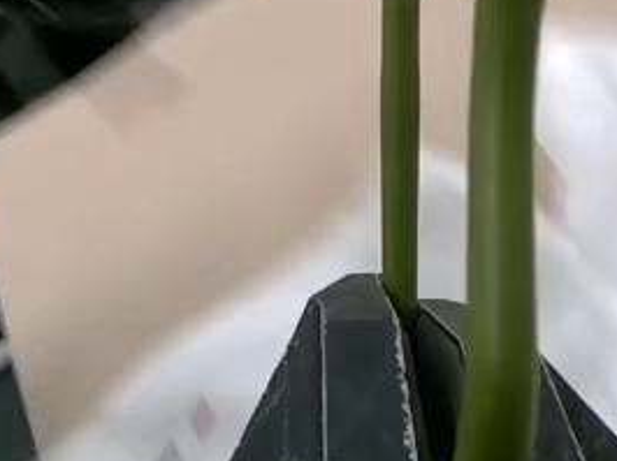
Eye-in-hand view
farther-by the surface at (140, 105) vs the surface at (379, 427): 50 cm
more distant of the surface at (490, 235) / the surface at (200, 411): The surface at (200, 411)
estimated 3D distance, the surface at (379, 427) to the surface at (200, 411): 29 cm
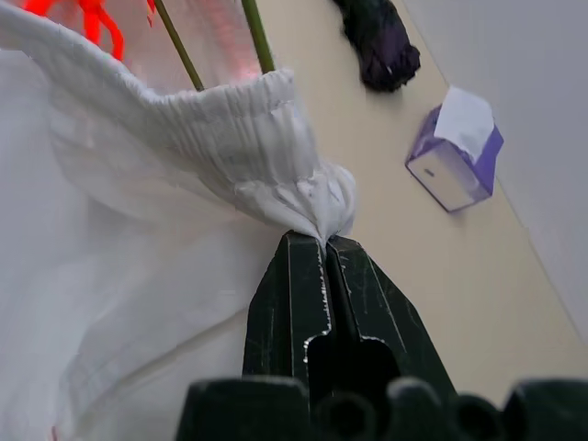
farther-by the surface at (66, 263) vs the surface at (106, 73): 10 cm
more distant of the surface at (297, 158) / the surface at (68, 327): The surface at (68, 327)
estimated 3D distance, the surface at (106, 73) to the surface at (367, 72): 41 cm
